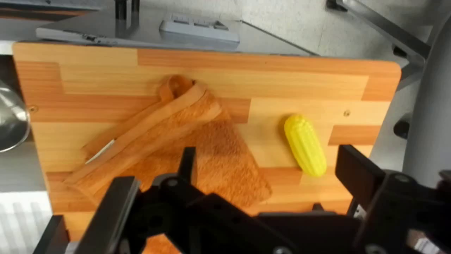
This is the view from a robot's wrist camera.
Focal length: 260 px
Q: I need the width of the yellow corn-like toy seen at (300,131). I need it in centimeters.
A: Approximately 3.3 centimeters.
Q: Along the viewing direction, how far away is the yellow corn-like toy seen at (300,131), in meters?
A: Approximately 0.289 meters.
